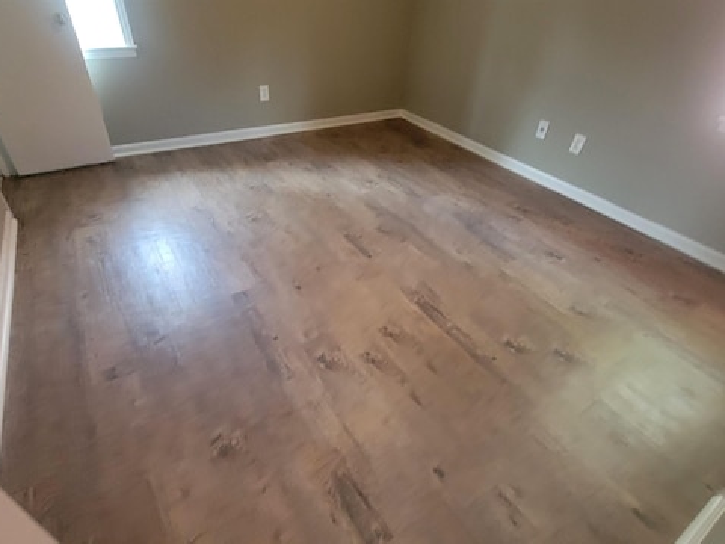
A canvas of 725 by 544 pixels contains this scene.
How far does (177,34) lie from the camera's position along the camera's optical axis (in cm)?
288

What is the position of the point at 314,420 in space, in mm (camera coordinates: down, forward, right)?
(497, 1434, -162)

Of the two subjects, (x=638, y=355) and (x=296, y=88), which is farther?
(x=296, y=88)

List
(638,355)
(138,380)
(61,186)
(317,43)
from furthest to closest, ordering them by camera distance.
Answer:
(317,43)
(61,186)
(638,355)
(138,380)

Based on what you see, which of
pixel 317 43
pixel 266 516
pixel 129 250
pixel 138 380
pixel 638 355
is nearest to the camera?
pixel 266 516

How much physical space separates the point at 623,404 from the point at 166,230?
7.40 feet

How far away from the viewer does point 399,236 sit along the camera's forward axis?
2438 mm

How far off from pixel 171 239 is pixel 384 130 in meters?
2.29

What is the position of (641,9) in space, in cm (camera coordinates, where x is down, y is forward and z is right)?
(-137, 234, 145)

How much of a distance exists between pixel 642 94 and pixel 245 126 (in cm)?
270

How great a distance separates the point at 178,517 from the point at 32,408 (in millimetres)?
676

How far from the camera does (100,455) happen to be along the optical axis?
1.27m

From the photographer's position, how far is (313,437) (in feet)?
4.54

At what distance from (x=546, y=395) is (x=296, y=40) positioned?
10.0 ft

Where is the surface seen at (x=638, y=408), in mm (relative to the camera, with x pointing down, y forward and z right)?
(483, 1580, 970)

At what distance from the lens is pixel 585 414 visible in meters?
1.54

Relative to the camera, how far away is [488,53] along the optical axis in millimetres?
3165

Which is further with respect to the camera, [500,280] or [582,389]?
[500,280]

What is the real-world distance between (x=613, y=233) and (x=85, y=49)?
11.4 ft

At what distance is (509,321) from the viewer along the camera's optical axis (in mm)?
1908

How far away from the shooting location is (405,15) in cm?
365

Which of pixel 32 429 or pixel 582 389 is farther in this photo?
pixel 582 389

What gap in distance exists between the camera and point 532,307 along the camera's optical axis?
6.54 ft
